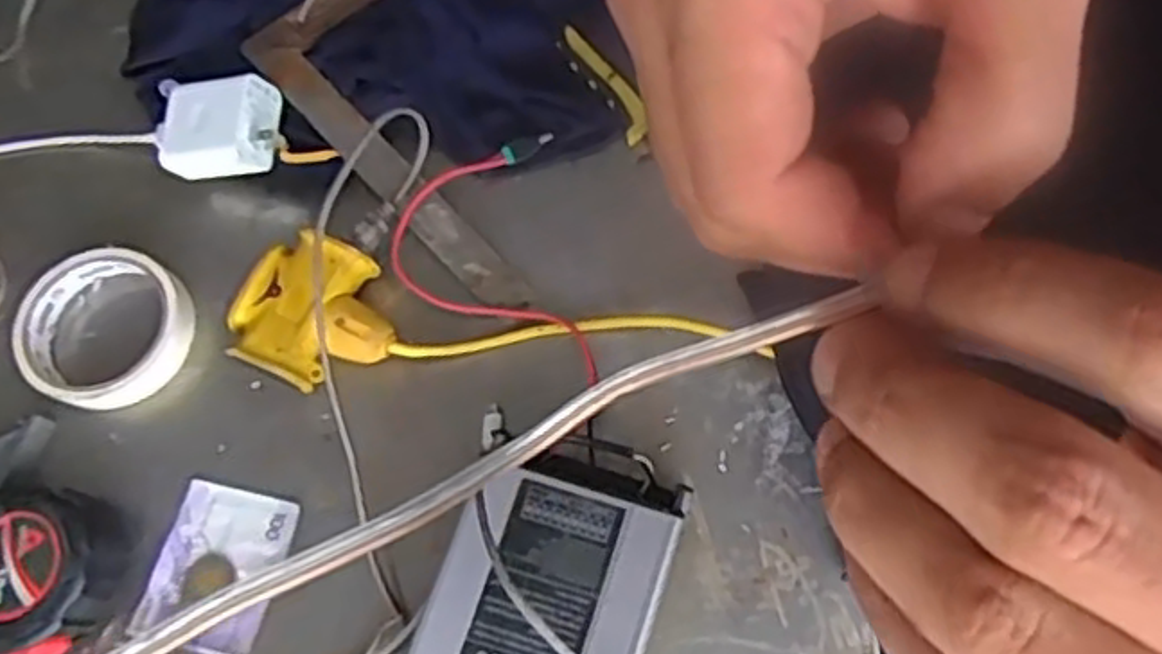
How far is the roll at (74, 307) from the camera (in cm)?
58.4
